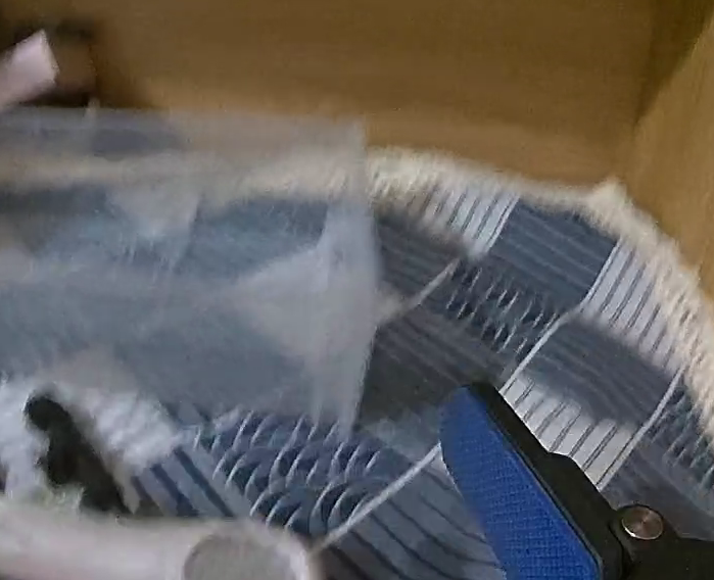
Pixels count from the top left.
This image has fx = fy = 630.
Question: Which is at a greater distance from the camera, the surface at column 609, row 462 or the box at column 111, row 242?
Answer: the box at column 111, row 242

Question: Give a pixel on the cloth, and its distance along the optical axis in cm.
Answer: column 500, row 313, 34.4 cm

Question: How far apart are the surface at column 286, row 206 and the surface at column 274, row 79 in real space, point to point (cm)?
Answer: about 10.7 cm

